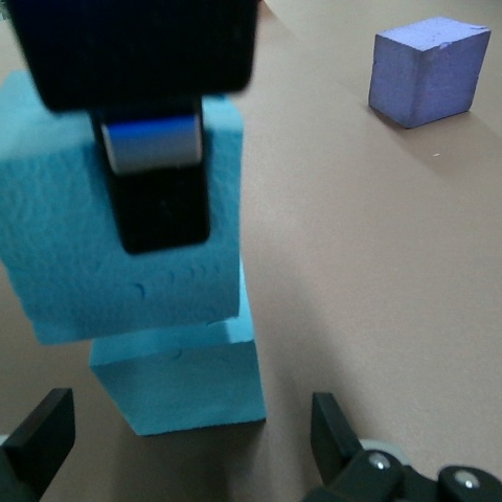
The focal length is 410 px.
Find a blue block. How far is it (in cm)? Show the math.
Pixel: (428, 62)
Opposite edges: (373, 67), (478, 78)
Apparent span = √((478 − 373)² + (78 − 67)²) = 106 px
Physical span ≈ 8.1 cm
Distance = focal length × physical span / apparent span = 410 × 8.1 / 106 = 31.3 cm
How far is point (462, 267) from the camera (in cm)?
22.3
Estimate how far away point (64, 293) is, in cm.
10.8
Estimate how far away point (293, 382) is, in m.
0.189
